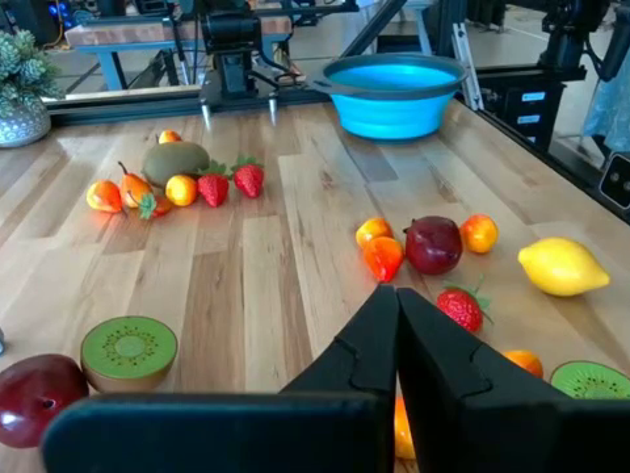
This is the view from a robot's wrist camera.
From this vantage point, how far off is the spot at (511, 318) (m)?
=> 0.299 metres
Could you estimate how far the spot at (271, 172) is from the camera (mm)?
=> 528 millimetres
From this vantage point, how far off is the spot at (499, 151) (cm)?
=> 53.5 centimetres
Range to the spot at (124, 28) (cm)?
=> 166.9 centimetres
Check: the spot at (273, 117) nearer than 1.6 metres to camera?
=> yes
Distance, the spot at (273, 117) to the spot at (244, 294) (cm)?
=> 42.5 centimetres
